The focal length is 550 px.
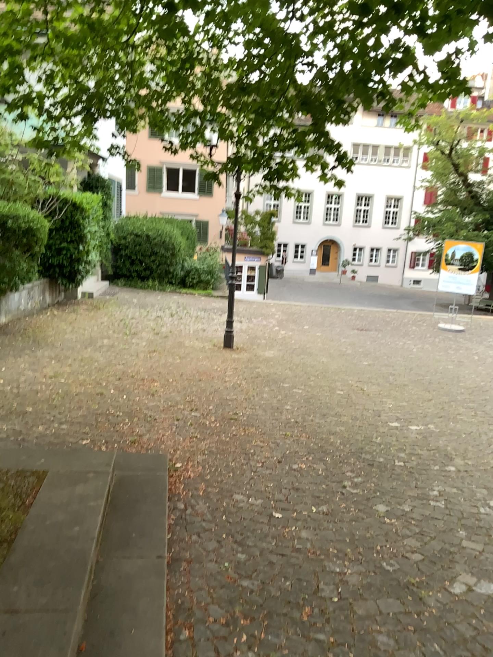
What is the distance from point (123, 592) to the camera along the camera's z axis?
2357mm

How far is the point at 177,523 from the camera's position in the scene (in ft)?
10.5

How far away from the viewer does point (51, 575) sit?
2.20 meters

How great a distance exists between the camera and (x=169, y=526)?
124 inches

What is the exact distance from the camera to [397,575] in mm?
2809

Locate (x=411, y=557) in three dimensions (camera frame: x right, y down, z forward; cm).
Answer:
(89, 126, 299)

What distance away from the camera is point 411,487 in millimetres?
3928

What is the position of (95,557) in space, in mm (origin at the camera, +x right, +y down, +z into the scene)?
(-681, 1029, 2443)

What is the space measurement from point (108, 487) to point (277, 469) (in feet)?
4.83

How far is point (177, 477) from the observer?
12.5 feet

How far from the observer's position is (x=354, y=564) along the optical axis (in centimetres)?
288

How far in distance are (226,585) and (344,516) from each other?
3.50 feet

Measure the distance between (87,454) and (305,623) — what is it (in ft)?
5.52

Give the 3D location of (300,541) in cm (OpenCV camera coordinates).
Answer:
(30, 121, 308)

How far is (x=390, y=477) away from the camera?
4.09 m
